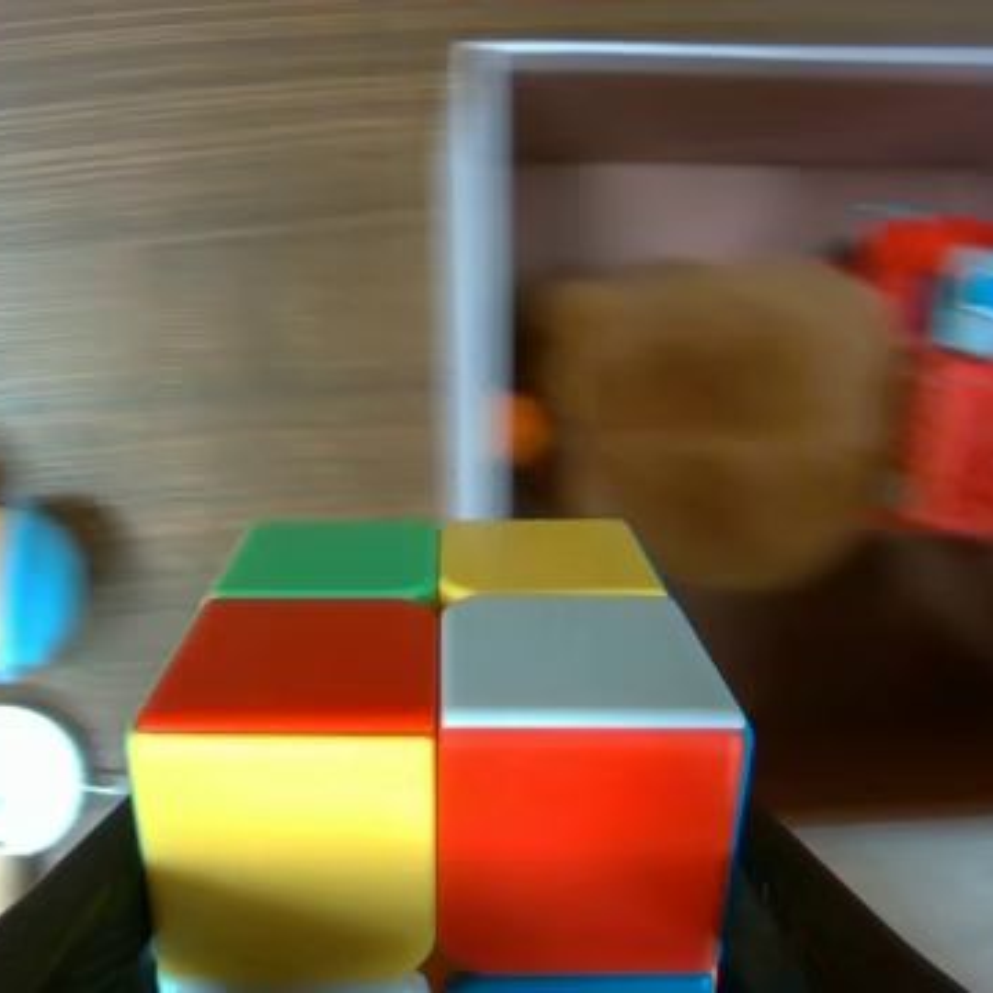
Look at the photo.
For my lab report, what is the width of the brown plush?
roughly 8.6 cm
Tell me the distance from the viewpoint to the multicoloured cube located at (442, 781).
Close to 7.2 cm.
Quick one: depth of the brown plush?
Its depth is about 22.4 cm.
Distance from the brown plush located at (713, 368) to the multicoloured cube located at (442, 781)?
Just about 17.5 cm.
